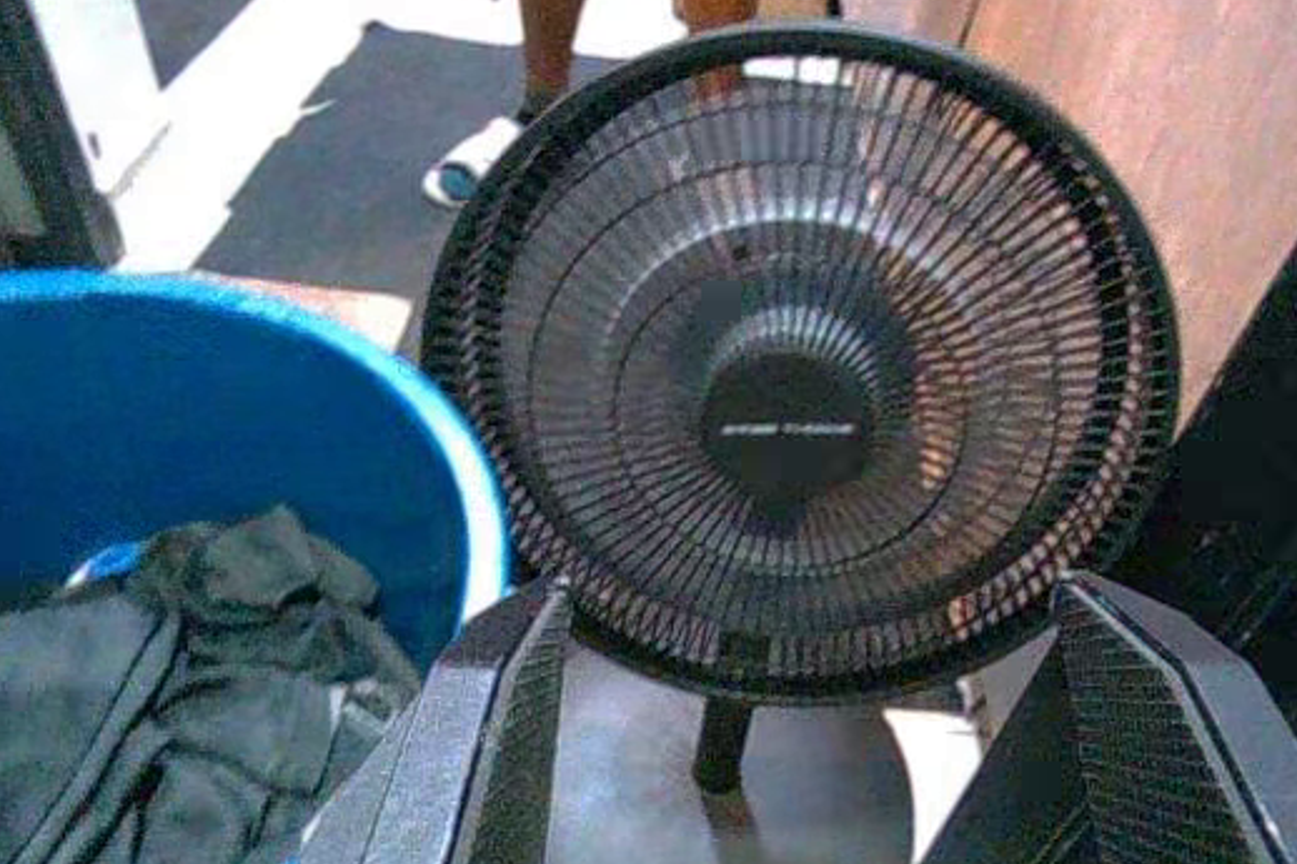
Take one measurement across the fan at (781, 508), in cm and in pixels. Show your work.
Real span ~ 34.4 cm
Edge pixels: (433, 284), (1005, 653)
Span in pixels = sqrt((1005 - 433)**2 + (653 - 284)**2) = 681 px
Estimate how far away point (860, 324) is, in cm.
45.4
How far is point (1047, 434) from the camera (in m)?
0.473
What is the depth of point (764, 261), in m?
0.442
